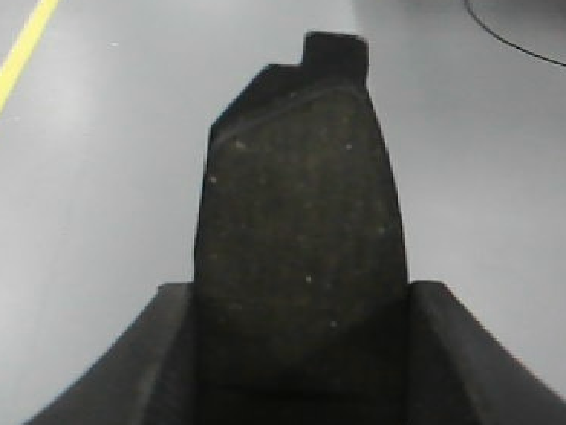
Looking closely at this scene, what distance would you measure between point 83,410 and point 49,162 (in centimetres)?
176.7

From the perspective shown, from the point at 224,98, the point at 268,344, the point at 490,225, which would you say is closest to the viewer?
the point at 268,344

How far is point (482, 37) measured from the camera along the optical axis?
244.6 cm

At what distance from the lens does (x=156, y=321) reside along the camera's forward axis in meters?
0.11

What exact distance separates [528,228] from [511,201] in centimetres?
9.9

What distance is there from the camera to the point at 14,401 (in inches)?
50.71

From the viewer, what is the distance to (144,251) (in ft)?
5.14

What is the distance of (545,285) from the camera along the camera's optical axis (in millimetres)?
1587

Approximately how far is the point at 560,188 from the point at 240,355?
1863 mm

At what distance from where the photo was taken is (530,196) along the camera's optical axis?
1.81 m

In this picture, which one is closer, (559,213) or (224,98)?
(559,213)

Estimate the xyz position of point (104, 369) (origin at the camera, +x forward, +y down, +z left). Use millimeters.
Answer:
(98, 20, 22)

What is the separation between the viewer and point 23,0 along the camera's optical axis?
93.89 inches

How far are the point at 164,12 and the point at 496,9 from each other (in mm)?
1161

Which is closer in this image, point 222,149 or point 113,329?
point 222,149

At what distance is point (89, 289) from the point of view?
1.48 m

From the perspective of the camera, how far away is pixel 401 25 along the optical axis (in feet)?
8.12

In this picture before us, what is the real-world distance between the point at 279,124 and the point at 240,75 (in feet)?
6.64

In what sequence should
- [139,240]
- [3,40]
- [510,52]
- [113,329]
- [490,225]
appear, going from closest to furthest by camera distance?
[113,329]
[139,240]
[490,225]
[3,40]
[510,52]

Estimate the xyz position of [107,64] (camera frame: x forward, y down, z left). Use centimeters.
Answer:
(212.1, -41.7, 49.4)

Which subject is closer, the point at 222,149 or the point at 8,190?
the point at 222,149

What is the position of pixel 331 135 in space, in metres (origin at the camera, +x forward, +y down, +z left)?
(0.120, -0.012, -0.008)

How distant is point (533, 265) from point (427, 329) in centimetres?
161.3
